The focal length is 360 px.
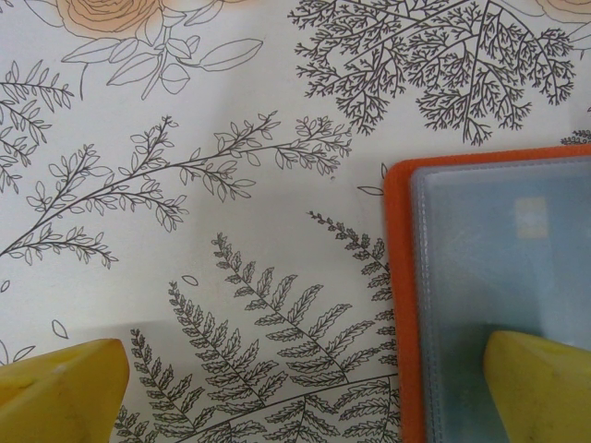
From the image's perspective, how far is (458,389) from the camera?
0.318 feet

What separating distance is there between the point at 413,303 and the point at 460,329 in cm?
1.4

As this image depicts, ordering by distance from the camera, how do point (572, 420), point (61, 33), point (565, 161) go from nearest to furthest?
point (572, 420)
point (565, 161)
point (61, 33)

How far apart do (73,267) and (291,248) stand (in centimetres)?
6.7

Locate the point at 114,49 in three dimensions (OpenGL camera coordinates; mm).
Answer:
(-59, 55, -114)

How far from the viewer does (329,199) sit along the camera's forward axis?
0.107m

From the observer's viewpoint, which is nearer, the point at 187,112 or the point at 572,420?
the point at 572,420

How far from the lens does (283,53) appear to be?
4.36 inches

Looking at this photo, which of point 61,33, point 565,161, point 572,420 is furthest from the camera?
point 61,33

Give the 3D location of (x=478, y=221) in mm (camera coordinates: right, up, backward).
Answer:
(48, 0, -95)

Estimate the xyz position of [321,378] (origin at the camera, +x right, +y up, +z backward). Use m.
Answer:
(0.007, -0.045, -0.103)

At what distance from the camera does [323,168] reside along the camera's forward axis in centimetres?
10.7

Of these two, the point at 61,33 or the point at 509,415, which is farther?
the point at 61,33

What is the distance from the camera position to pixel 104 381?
8.5 cm

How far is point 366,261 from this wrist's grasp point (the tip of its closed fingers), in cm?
3.1

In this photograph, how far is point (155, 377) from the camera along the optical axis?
10.5 centimetres

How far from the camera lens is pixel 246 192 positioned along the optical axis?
0.108 m

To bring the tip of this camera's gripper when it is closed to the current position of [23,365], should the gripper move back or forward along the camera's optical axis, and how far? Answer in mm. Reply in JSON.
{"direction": "back", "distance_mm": 17}

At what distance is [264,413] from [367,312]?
4.2 centimetres

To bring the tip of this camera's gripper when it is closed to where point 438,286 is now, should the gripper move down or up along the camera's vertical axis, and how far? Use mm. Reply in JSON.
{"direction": "up", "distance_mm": 17}

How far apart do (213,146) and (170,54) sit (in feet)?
0.109

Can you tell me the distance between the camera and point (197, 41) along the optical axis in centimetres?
11.3

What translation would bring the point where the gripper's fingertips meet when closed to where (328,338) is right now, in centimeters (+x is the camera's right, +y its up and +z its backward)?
(0.7, 0.1, -1.0)

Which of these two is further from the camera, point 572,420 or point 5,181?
point 5,181

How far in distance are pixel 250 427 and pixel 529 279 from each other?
0.087m

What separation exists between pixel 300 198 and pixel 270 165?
0.014m

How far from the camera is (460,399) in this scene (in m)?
0.097
